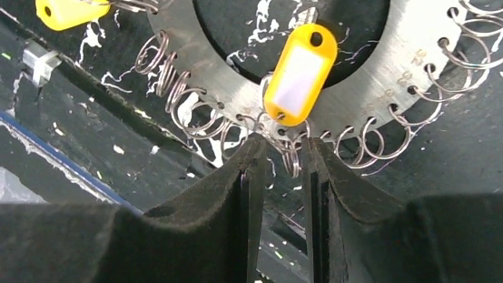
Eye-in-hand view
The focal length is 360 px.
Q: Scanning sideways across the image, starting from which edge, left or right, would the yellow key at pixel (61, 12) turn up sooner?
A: Left
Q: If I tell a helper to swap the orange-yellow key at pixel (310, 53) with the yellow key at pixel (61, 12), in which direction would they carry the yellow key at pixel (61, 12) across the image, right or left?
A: Right
